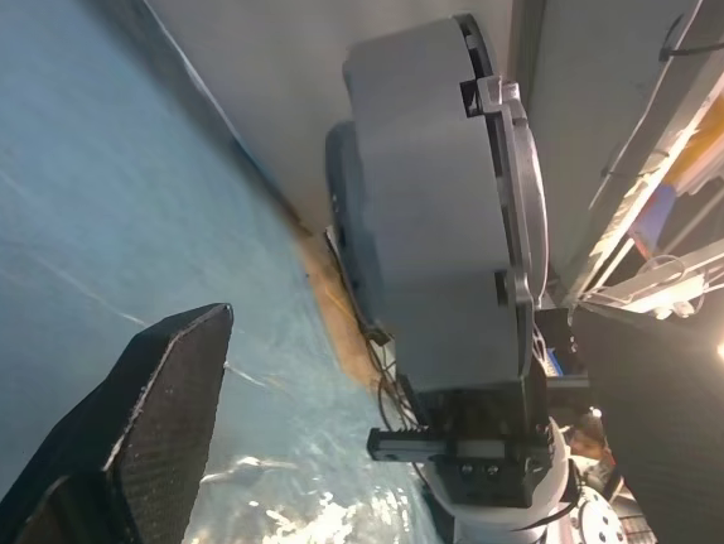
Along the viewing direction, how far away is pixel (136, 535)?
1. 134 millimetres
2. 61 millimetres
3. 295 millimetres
2. 61 millimetres
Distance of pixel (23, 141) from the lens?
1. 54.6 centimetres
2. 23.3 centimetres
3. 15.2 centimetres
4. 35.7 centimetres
2. 23.3 centimetres
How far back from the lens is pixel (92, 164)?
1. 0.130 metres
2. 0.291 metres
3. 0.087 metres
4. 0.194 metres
2. 0.291 metres
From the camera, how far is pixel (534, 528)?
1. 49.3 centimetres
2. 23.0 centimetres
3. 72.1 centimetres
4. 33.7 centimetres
2. 23.0 centimetres
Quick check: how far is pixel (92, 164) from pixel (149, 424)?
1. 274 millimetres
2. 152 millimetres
1. 274 millimetres
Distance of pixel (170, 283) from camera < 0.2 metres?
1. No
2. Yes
1. No
